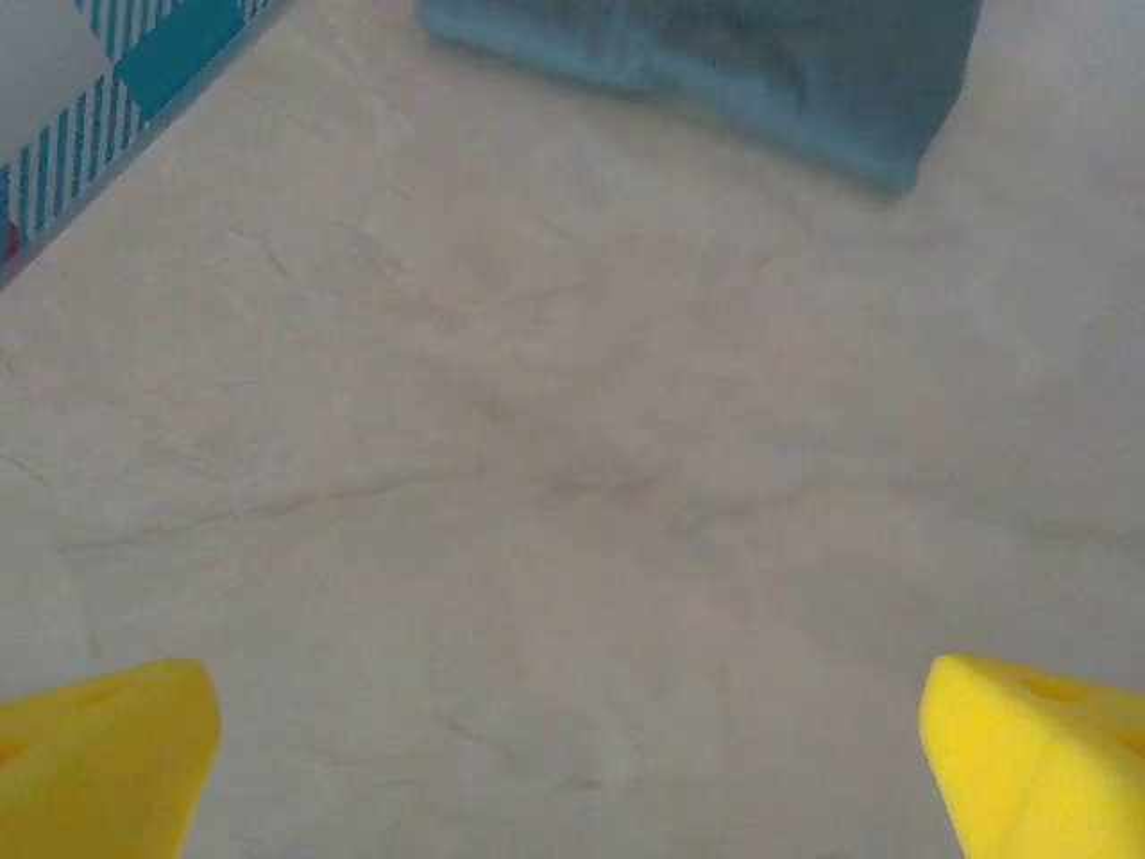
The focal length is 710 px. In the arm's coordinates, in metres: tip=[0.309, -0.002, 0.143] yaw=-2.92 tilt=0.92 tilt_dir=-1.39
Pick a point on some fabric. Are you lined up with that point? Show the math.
Fabric: at (845, 81)
Spot straight below the gripper: (540, 746)
Gap right in the picture ≈ 0.126 m
Gap up in the picture ≈ 0.254 m
Picture right, in the arm's axes = (cos(yaw), sin(yaw)) = (cos(-2.92), sin(-2.92)) = (-0.976, -0.220)
Picture up, in the arm's axes = (-sin(yaw), cos(yaw)) = (0.220, -0.976)
Move = gap right × picture right + gap up × picture up = 0.126 × (-0.976, -0.220) + 0.254 × (0.220, -0.976) = (-0.067, -0.276) m
Target = tip + move = (0.309, -0.002) + (-0.067, -0.276) = (0.242, -0.278) m
Length of the move = √((-0.067)² + (-0.276)²) = 0.284 m
Lined up (within 0.02 m)? 0.284 ≥ 0.02, so no
